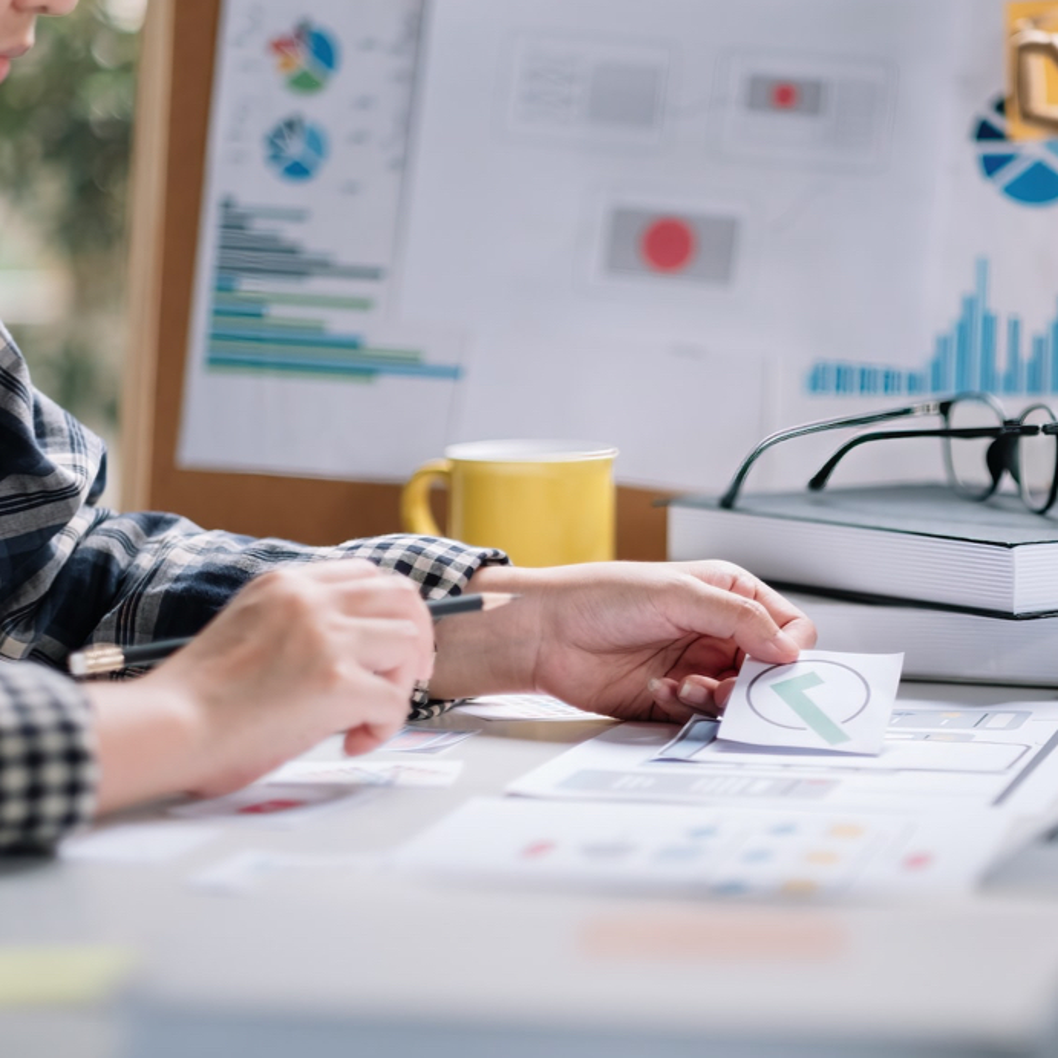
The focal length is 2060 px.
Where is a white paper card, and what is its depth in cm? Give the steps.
Pixel: (368, 773)
Endpoints: (265, 777), (461, 770)
Size in pixels = √((461 - 265)² + (777 - 770)²) = 196 px
Actual size ≈ 7.0 cm
Distance from the camera = focal length × actual size / size in pixels = 2060 × 7.0 / 196 = 73.6 cm
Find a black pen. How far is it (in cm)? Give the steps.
Pixel: (169, 646)
Endpoints: (68, 665), (515, 597)
Size in pixels = √((515 - 68)² + (665 - 597)²) = 452 px
Actual size ≈ 16.1 cm
Distance from the camera = focal length × actual size / size in pixels = 2060 × 16.1 / 452 = 73.4 cm
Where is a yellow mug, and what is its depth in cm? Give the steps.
Pixel: (521, 499)
Endpoints: (404, 490), (614, 506)
Size in pixels = √((614 - 404)² + (506 - 490)²) = 211 px
Actual size ≈ 10.2 cm
Distance from the camera = focal length × actual size / size in pixels = 2060 × 10.2 / 211 = 99.6 cm
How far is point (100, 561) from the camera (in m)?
0.86
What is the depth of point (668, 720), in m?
0.82
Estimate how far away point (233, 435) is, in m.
1.17
